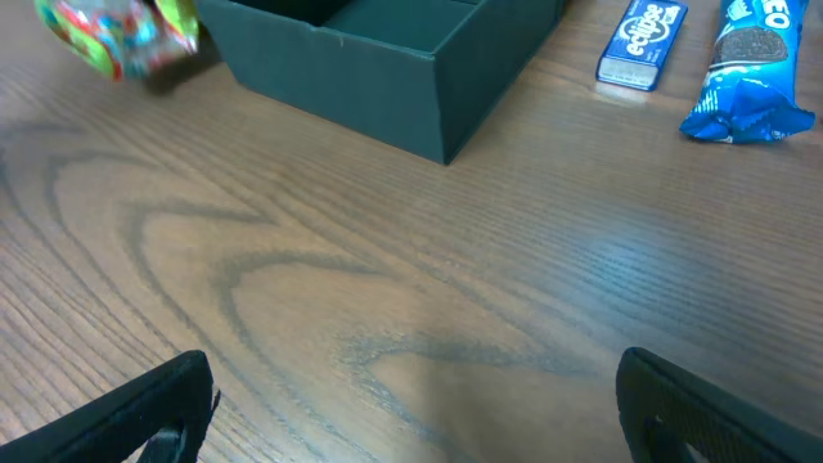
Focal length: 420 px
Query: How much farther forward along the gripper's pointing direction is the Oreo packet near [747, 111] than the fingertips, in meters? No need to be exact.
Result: Approx. 0.16 meters.
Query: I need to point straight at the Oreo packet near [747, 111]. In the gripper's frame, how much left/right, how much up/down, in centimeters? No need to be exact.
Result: Shift 18 centimeters right and 4 centimeters up.
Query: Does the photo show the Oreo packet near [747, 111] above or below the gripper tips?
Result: The Oreo packet near [747, 111] appears above the gripper tips in the photo.
